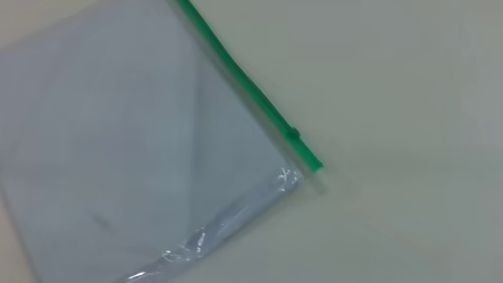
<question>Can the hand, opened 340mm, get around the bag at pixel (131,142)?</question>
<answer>yes</answer>
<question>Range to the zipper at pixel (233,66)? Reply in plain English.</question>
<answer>Roughly 630mm.</answer>
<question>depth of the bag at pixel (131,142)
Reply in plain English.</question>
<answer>Roughly 608mm from the viewpoint.</answer>
